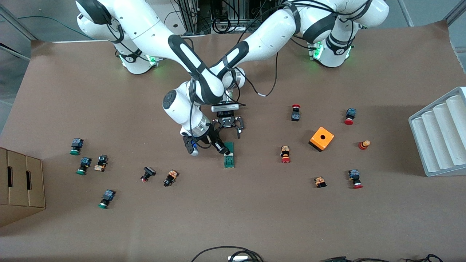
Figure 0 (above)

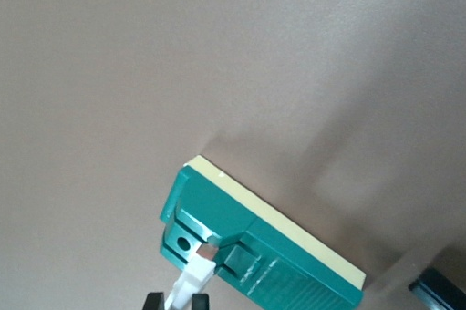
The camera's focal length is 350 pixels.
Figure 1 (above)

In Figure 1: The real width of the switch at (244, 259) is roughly 0.017 meters.
